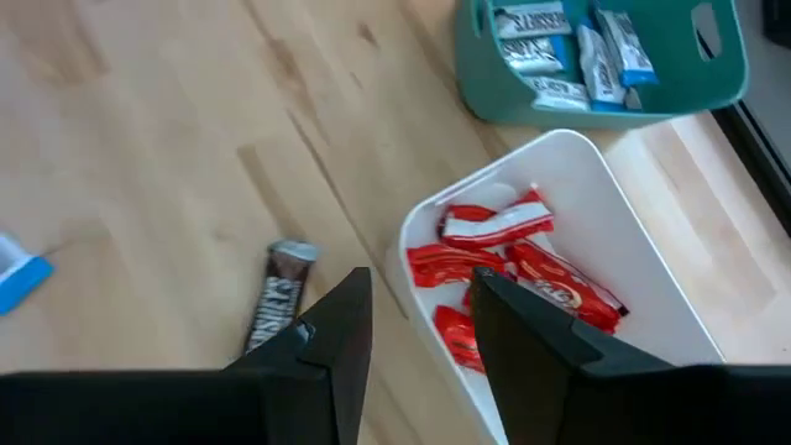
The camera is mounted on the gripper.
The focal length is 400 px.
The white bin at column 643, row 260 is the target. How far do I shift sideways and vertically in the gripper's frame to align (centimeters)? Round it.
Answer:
Go 14 centimeters right and 5 centimeters down.
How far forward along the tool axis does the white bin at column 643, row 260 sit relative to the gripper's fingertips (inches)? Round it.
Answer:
Something like 5 inches.
